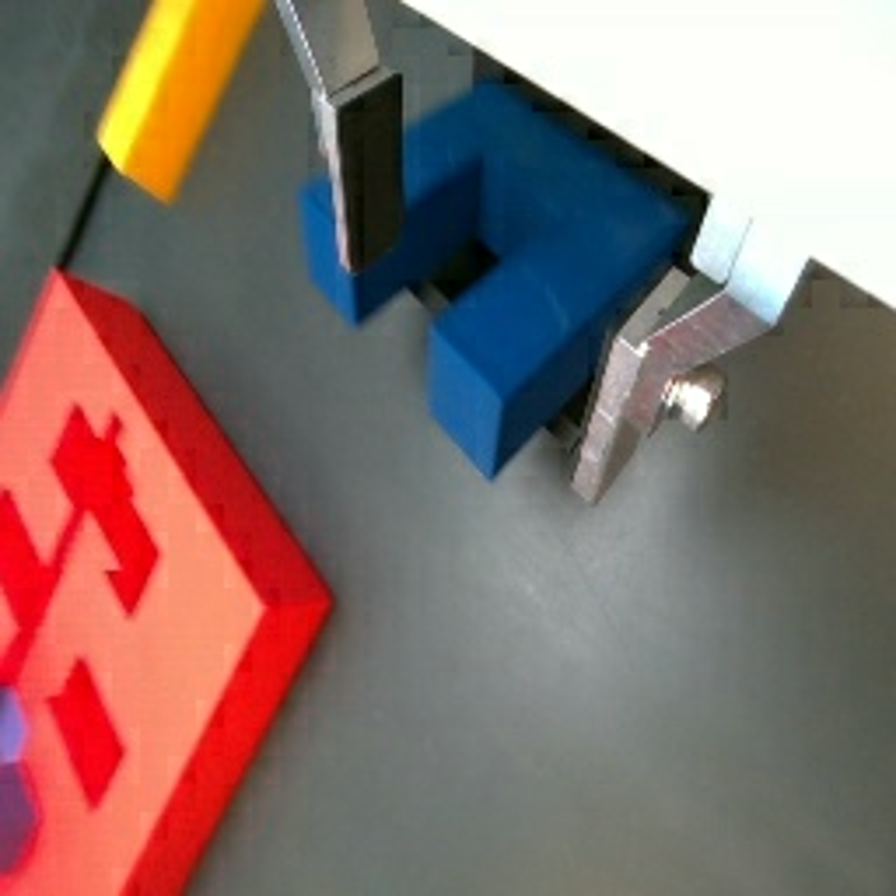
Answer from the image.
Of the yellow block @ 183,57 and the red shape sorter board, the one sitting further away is the yellow block.
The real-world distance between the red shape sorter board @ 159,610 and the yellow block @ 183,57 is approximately 252 millimeters.
